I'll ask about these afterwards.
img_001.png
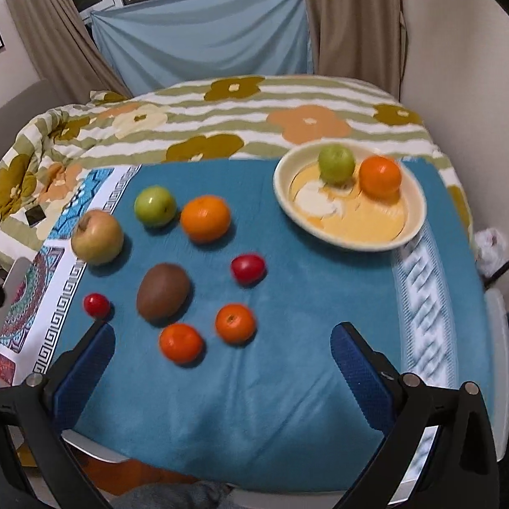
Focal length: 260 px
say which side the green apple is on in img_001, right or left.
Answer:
left
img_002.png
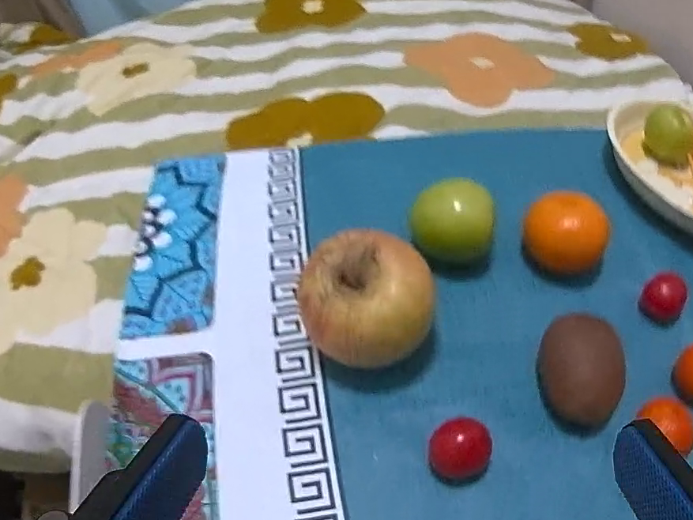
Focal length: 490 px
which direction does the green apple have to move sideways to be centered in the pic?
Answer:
left
